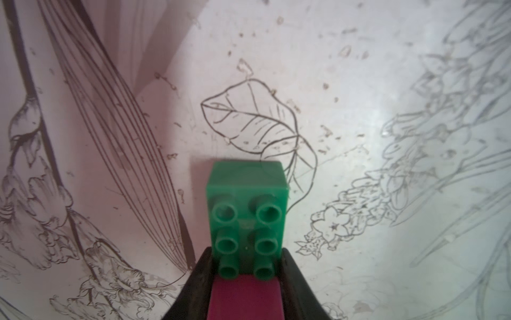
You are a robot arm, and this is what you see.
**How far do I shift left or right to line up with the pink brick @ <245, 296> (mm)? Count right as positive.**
-1

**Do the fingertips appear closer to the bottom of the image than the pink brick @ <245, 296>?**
No.

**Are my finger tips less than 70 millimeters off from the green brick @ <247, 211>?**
Yes.

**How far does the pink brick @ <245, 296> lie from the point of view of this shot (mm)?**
82

